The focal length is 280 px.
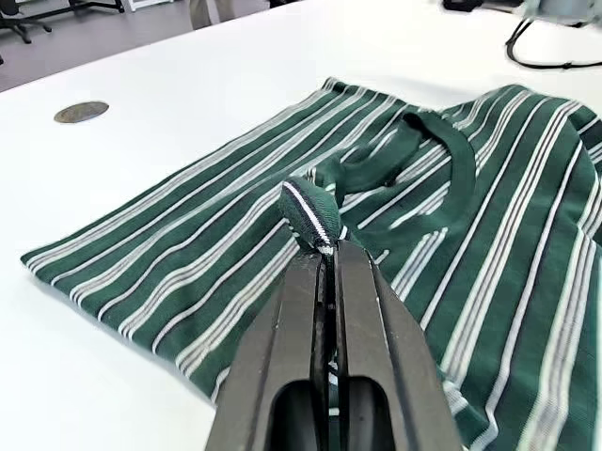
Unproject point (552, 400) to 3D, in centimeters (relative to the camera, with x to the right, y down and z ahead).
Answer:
(10.5, 7.0, 12.3)

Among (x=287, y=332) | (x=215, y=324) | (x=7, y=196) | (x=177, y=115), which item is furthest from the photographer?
(x=177, y=115)

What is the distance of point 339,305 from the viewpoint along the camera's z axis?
0.219 feet

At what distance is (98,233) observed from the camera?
204 mm

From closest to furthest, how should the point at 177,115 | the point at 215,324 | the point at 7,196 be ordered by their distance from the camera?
the point at 215,324 < the point at 7,196 < the point at 177,115

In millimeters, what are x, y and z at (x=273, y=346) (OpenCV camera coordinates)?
(-8, 22, 60)

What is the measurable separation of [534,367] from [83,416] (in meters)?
0.214

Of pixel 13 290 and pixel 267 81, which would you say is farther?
pixel 267 81

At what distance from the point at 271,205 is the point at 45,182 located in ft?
0.693

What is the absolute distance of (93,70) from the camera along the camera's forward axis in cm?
40.5

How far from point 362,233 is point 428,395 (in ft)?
0.482

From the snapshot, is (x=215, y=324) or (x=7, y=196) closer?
(x=215, y=324)

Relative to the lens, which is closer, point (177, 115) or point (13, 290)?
point (13, 290)

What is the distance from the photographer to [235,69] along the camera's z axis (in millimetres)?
413

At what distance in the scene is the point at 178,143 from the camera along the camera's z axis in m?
0.290

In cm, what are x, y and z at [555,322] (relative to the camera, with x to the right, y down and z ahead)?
(12.7, 4.3, 14.8)

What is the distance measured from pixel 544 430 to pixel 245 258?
0.167 metres

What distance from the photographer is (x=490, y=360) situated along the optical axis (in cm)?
13.6

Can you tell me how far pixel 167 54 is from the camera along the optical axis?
0.447 metres

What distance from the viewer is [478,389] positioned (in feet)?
0.423

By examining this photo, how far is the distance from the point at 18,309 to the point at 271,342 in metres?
0.198

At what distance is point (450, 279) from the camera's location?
16.6 centimetres

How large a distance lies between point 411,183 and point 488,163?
6.9 cm
